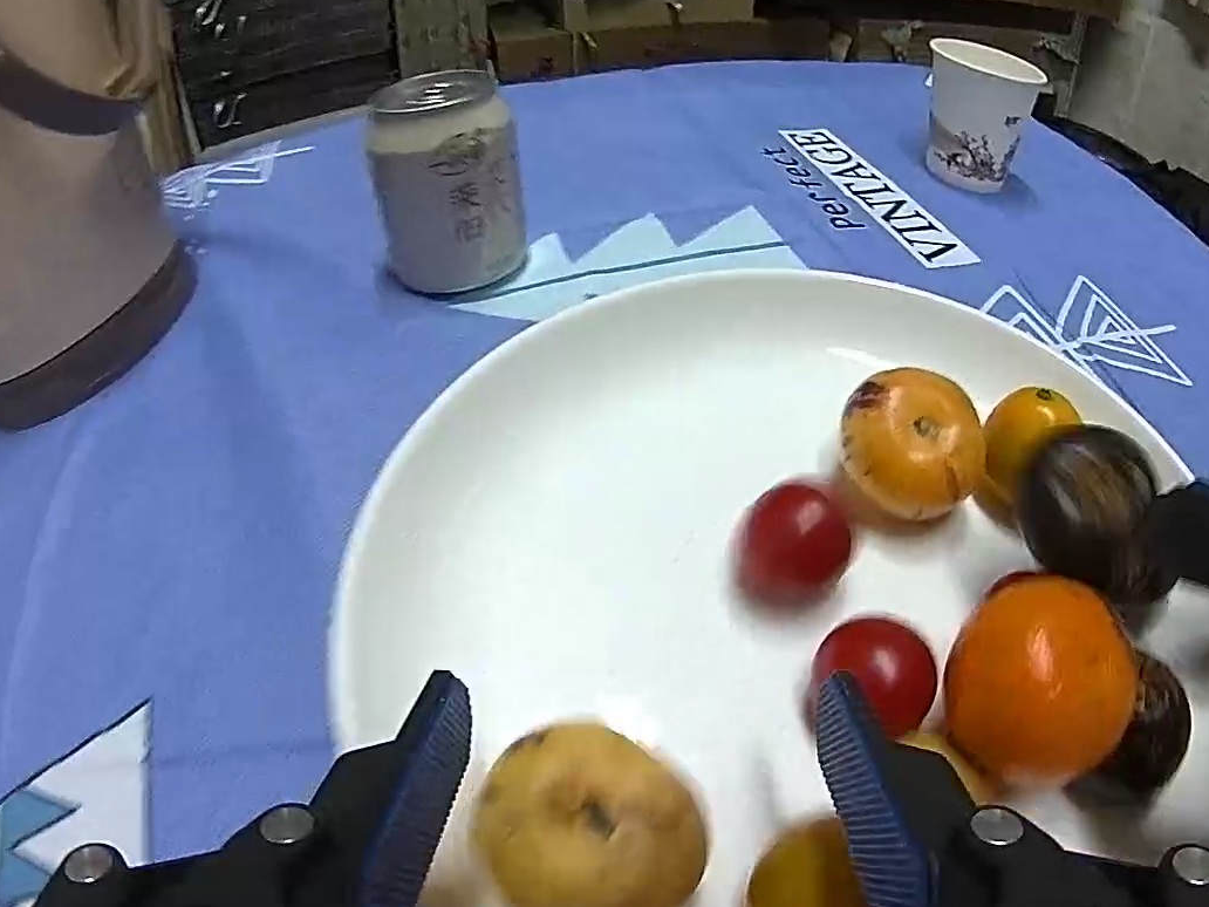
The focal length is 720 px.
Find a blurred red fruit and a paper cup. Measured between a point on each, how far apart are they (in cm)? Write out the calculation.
Blurred red fruit: at (792, 539), depth ≈ 17.6 cm
Paper cup: at (983, 115), depth ≈ 34.0 cm
Offset across the image ≈ 28.2 cm
Depth offset = 34.0 - 17.6 = 16.4 cm
Distance = √(offset across the image² + depth offset²) = √(28.2² + 16.4²) = 32.6 cm
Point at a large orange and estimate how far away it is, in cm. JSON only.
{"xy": [1042, 683], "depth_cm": 12.6}
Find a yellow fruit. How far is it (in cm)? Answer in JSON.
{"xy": [591, 836], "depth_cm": 11.9}
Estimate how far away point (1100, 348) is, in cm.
28.2
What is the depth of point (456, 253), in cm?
28.7
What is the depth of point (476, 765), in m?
0.16
